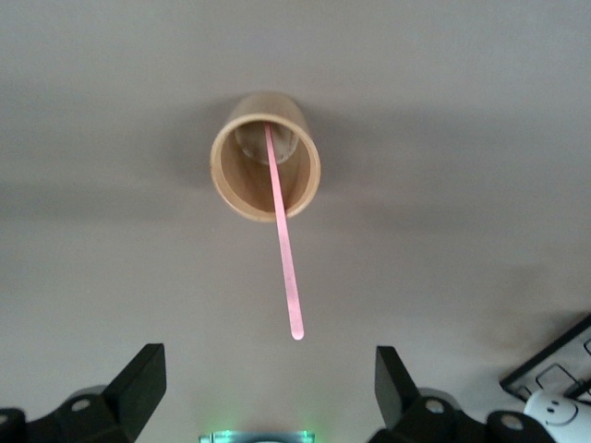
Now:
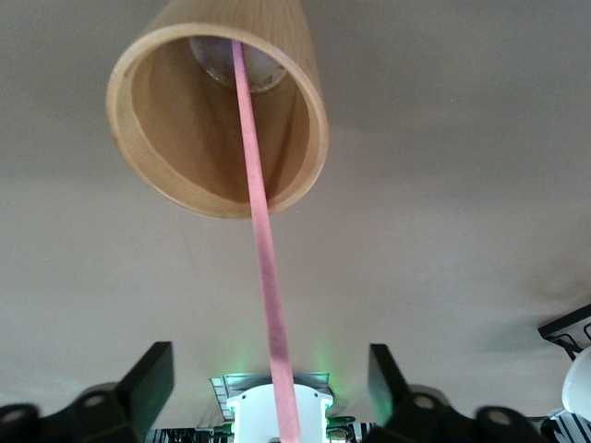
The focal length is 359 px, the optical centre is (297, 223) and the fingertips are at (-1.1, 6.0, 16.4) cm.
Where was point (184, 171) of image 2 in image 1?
[237, 193]
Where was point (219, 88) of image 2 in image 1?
[249, 160]
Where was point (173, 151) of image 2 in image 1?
[232, 183]
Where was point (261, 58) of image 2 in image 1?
[278, 144]
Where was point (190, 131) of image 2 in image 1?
[238, 177]
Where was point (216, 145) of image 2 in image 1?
[251, 187]
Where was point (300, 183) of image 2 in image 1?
[304, 199]
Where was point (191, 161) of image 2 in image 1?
[240, 190]
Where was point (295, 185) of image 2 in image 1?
[300, 201]
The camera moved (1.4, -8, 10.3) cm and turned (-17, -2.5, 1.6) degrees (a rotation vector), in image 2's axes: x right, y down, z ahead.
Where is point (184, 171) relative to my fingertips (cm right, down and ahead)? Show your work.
Same point in image 1: (237, 193)
Lens distortion: small
Corrected for the turn = (237, 193) rotated by (17, 2.5, -1.6) degrees = (247, 82)
Parallax in y = 82 − 171 = -89 px
Pixels from centre = 82 − 223 = -141 px
Depth = (focal length × move down − pixels from centre × move ahead) / parallax = (359 × (-8) − (-141) × 10.3) / (-89) = (-2872 − (-1452.3)) / (-89) = -1419.7 / (-89) = 16.0 cm
Right of the camera = (x − centre x) × depth / focal length = (184 − 297) × 16.0 / 359 = -5.0 cm
Down from the camera = (y − centre y) × depth / focal length = (171 − 223) × 16.0 / 359 = -2.3 cm
From the fingertips = (right, down, depth) − fingertips = (-5.0, -2.3, 16.0) − (-1.1, 6.0, 16.4) = (-3.9, -8.3, -0.4) cm
Would the fingertips close on that exact spot? no
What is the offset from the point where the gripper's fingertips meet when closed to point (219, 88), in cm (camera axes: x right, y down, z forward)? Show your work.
Same point in image 1: (249, 160)
Lens distortion: small
Corrected for the turn = (249, 160) rotated by (17, 2.5, -1.6) degrees = (257, 43)
Parallax in y = 43 − 88 = -45 px
Pixels from centre = 43 − 223 = -180 px
Depth = (focal length × move down − pixels from centre × move ahead) / parallax = (359 × (-8) − (-180) × 10.3) / (-45) = (-2872 − (-1854)) / (-45) = -1018 / (-45) = 22.6 cm
Right of the camera = (x − centre x) × depth / focal length = (219 − 297) × 22.6 / 359 = -4.9 cm
Down from the camera = (y − centre y) × depth / focal length = (88 − 223) × 22.6 / 359 = -8.5 cm
From the fingertips = (right, down, depth) − fingertips = (-4.9, -8.5, 22.6) − (-1.1, 6.0, 16.4) = (-3.8, -14.5, 6.2) cm
Would the fingertips close on that exact spot? no
